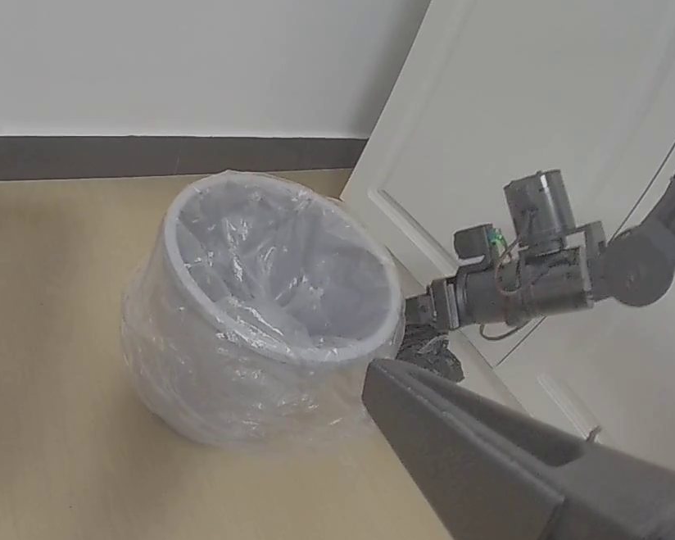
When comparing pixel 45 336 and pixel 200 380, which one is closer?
pixel 200 380

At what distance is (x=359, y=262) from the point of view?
1.522 ft

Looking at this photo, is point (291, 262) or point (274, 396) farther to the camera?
point (291, 262)

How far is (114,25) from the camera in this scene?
0.495m

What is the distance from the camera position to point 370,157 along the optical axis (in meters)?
0.761

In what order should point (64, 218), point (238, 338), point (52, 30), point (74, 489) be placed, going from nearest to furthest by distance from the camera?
point (238, 338) → point (74, 489) → point (52, 30) → point (64, 218)

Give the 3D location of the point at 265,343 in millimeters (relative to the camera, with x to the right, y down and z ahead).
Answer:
(-50, 55, 318)

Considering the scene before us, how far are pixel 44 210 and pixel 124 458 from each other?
41.8cm

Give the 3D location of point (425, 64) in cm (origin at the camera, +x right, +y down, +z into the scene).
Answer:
(15.4, -30.7, 63.8)

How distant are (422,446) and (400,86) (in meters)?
0.683

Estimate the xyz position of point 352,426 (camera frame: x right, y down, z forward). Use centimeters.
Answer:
(2.0, 14.6, 41.6)

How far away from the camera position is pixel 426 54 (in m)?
0.632

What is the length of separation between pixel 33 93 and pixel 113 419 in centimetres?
49.2

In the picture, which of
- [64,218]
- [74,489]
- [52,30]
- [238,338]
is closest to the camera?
[238,338]

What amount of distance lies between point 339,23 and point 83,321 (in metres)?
0.719

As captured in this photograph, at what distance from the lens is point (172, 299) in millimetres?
322

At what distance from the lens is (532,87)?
0.543 m

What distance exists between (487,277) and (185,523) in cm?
39.3

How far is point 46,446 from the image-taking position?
1.228 feet

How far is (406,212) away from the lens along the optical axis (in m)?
0.734

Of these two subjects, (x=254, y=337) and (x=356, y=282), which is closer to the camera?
(x=254, y=337)

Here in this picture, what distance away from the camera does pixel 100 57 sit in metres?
0.519

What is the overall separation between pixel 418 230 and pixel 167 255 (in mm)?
483
